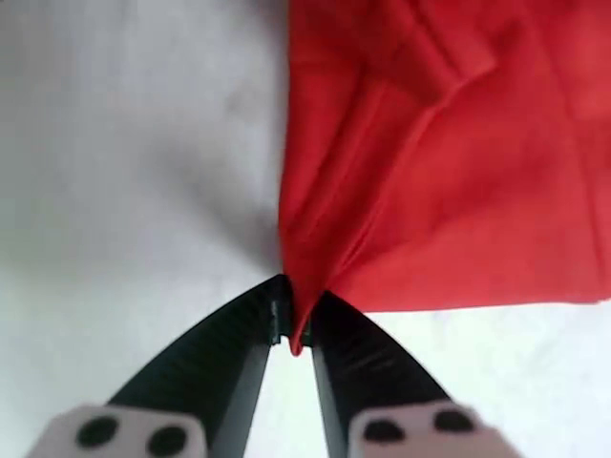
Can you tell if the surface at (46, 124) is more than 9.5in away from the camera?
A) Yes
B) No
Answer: B)
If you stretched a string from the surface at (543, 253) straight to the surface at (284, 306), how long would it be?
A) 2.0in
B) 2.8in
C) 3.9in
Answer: B)
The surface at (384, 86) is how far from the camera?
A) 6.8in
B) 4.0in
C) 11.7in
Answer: B)
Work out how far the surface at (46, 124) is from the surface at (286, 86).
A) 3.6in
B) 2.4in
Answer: B)
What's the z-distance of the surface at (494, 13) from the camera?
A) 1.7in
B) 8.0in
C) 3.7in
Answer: C)
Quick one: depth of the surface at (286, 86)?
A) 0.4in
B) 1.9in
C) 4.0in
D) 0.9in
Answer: C)
